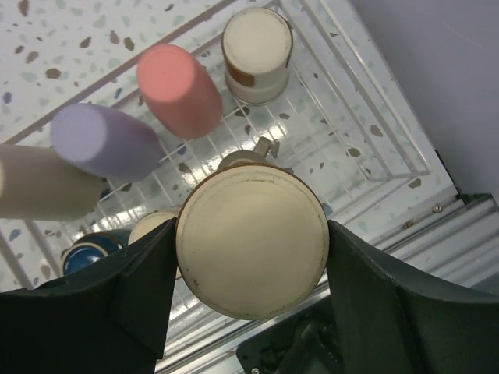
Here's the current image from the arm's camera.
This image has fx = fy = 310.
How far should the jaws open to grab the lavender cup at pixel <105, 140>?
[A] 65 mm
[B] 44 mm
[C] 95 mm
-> A
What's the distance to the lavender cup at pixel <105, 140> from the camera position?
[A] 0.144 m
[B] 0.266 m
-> B
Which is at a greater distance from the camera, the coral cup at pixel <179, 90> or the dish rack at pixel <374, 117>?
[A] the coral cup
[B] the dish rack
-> B
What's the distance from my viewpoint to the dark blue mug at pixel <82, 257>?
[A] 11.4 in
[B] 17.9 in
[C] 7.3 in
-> A
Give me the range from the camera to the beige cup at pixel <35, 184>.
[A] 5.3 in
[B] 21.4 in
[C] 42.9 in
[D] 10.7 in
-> D
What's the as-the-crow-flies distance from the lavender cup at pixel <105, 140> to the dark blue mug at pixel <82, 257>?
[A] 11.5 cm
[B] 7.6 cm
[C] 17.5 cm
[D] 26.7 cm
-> A
